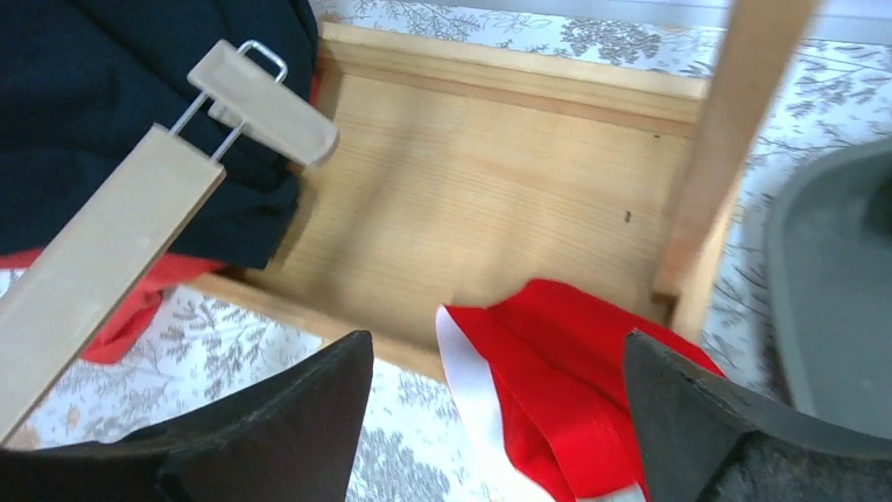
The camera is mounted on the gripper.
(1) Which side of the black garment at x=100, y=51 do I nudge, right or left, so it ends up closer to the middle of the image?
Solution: Left
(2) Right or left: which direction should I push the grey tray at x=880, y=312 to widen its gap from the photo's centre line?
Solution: Right
